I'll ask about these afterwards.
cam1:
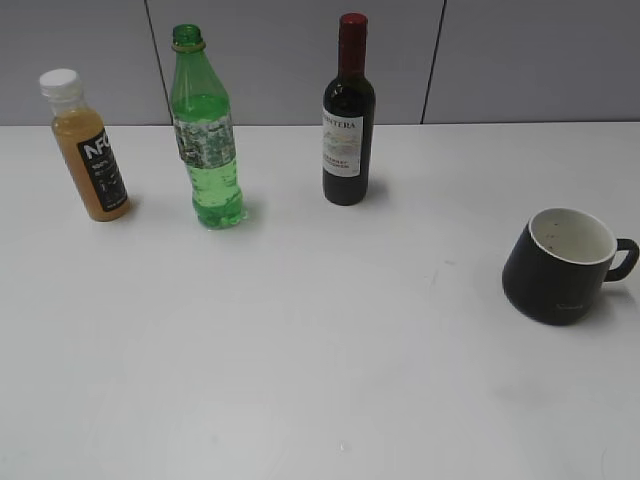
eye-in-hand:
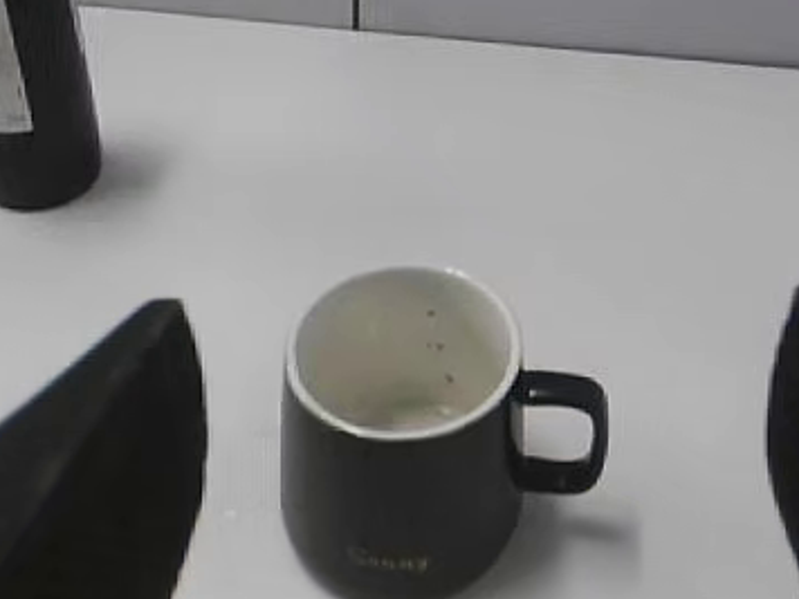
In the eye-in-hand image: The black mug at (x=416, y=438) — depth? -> It's 336mm away.
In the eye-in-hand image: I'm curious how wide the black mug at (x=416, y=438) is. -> About 105mm.
